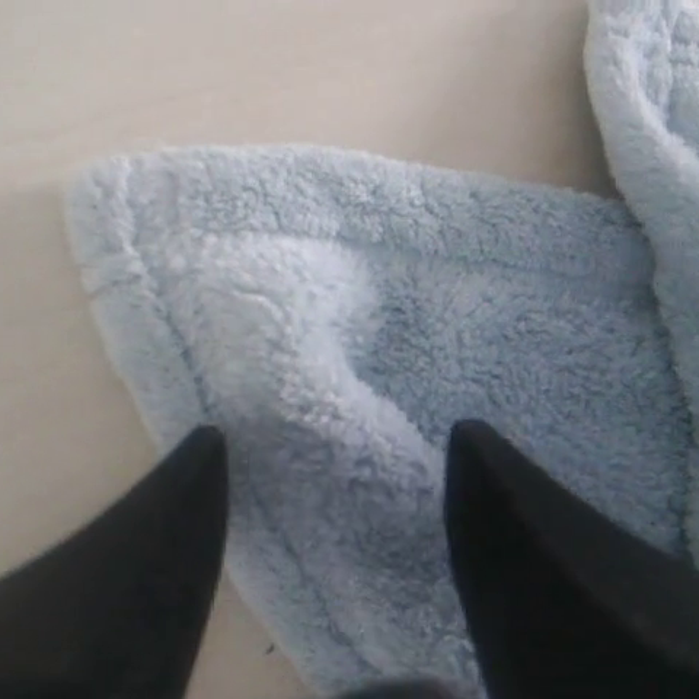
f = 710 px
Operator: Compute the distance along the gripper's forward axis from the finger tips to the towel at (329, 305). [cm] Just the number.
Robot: 2.5
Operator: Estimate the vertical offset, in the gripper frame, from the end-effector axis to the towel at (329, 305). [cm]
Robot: up 2.7
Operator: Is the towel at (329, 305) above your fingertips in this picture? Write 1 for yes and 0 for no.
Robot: 1
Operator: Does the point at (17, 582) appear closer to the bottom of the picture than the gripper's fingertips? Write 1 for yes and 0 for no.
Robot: 1
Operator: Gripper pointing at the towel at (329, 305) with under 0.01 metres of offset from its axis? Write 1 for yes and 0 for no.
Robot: 0
